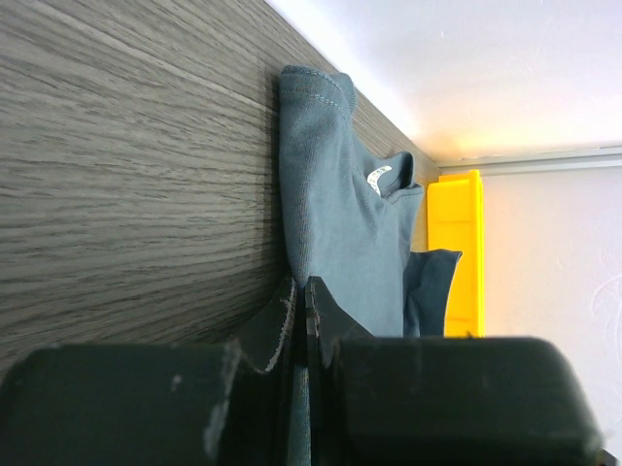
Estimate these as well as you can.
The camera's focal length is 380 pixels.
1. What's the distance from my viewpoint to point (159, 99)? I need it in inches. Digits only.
3.7
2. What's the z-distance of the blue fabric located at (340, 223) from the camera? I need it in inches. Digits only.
7.1
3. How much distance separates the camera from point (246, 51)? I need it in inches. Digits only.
5.1
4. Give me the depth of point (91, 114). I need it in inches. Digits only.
3.1
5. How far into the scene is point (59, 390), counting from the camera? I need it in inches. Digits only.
1.2
